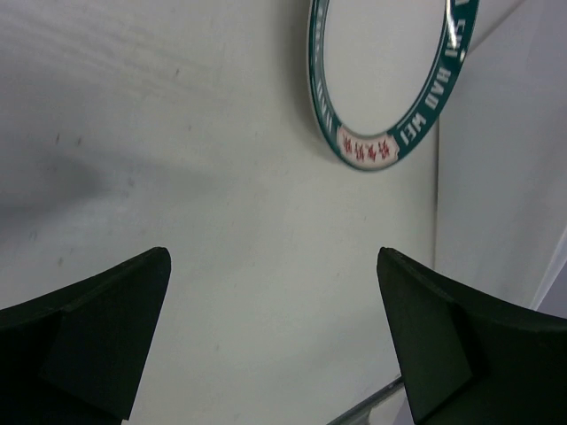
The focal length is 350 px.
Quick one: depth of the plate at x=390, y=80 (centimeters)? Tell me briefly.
Approximately 27 cm.

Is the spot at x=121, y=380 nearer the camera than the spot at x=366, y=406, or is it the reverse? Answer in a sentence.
I'd say the spot at x=121, y=380.

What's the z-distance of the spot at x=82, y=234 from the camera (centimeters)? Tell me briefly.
16 cm.

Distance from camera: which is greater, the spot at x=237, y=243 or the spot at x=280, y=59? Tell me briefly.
The spot at x=237, y=243, by depth.

